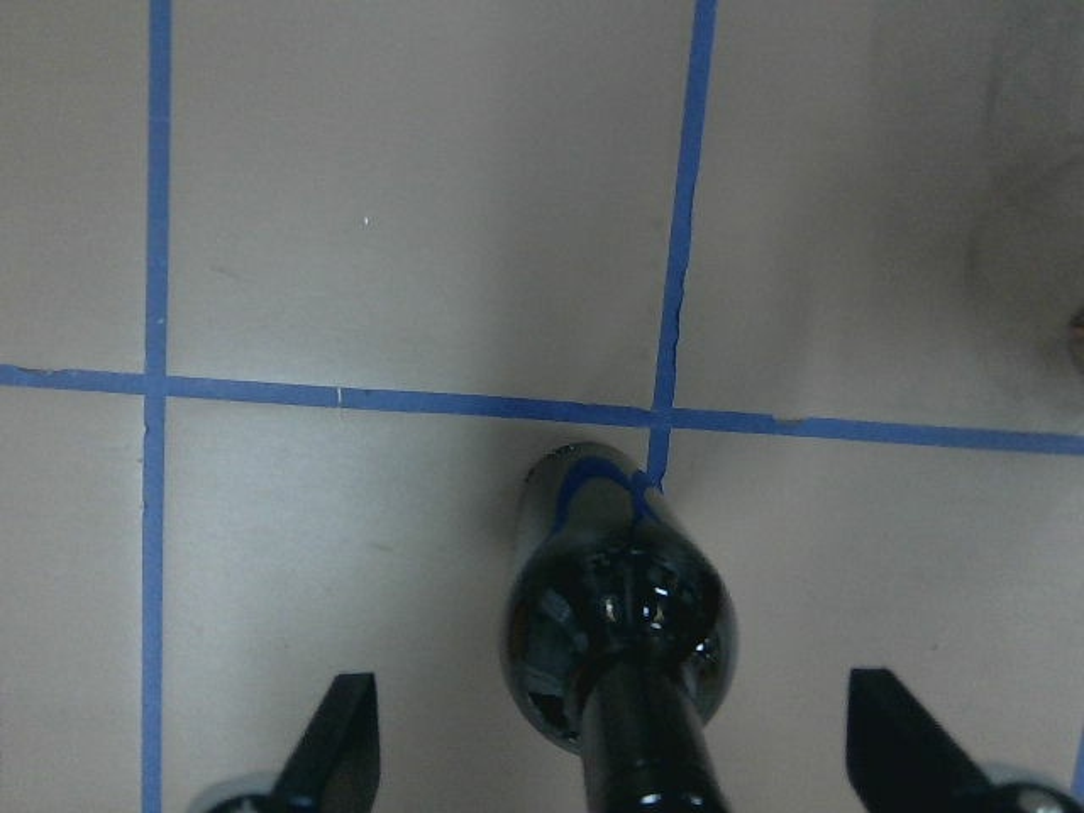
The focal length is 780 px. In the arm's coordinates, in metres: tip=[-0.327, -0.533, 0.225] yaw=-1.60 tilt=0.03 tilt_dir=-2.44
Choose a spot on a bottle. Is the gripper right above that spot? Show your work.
Bottle: at (619, 642)
Going straight down, the gripper lands at: (587, 592)
Error right in the picture ~ 0.007 m
Error up in the picture ~ -0.009 m
Picture right, in the arm's axes = (cos(yaw), sin(yaw)) = (cos(-1.60), sin(-1.60)) = (-0.029, -1.000)
Picture up, in the arm's axes = (-sin(yaw), cos(yaw)) = (1.000, -0.029)
Move = error right * picture right + error up * picture up = 0.007 * (-0.029, -1.000) + (-0.009) * (1.000, -0.029) = (-0.009, -0.007) m
New position = tip + move = (-0.327, -0.533) + (-0.009, -0.007) = (-0.336, -0.540) m
Distance to move = sqrt((-0.009)**2 + (-0.007)**2) = 0.011 m
Lined up (within 0.02 m)? 0.011 < 0.02, so yes
